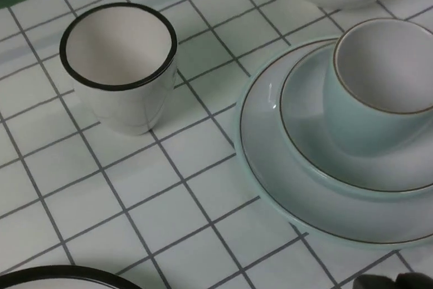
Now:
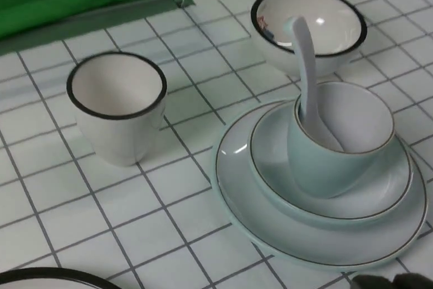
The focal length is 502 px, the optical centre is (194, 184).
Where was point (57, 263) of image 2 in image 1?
[67, 255]
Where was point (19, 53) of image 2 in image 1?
[11, 9]
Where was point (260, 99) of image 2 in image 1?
[289, 40]
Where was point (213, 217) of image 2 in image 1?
[240, 190]
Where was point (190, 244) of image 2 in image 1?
[215, 223]
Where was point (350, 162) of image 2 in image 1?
[402, 122]
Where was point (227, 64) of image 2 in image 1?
out of view
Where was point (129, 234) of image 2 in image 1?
[145, 215]
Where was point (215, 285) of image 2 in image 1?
[246, 271]
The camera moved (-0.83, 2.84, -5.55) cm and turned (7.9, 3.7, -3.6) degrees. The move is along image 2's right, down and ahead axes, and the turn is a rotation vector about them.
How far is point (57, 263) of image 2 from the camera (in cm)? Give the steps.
Match in image 1: (67, 255)
Lens distortion: small
Corrected for the turn = (67, 255) rotated by (-7.9, -3.7, 3.6) degrees = (21, 320)
Shift in y = 320 - 263 = 57 px
Pixels from centre = 320 - 184 = 136 px
Depth = (focal length × move down - pixels from centre × move ahead) / shift = (502 × 2.84 - 136 × (-5.55)) / 57 = (1425.68 - (-754.8)) / 57 = 2180.48 / 57 = 38.3 cm
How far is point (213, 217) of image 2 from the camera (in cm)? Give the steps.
Match in image 1: (240, 190)
Lens distortion: small
Corrected for the turn = (240, 190) rotated by (-7.9, -3.7, 3.6) degrees = (205, 261)
Shift in y = 261 - 217 = 44 px
Pixels from centre = 261 - 184 = 77 px
Depth = (focal length × move down - pixels from centre × move ahead) / shift = (502 × 2.84 - 77 × (-5.55)) / 44 = (1425.68 - (-427.35)) / 44 = 1853.03 / 44 = 42.1 cm
